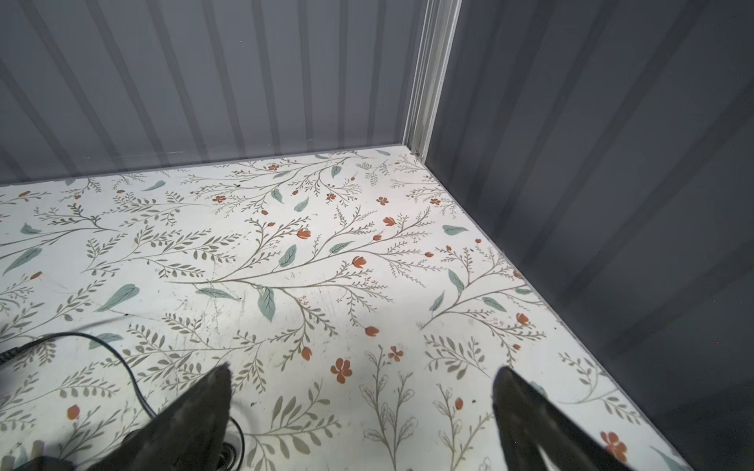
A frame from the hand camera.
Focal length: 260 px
The Euclidean distance from the gripper fingertips to the black power lead at column 59, row 334 is 27 centimetres.
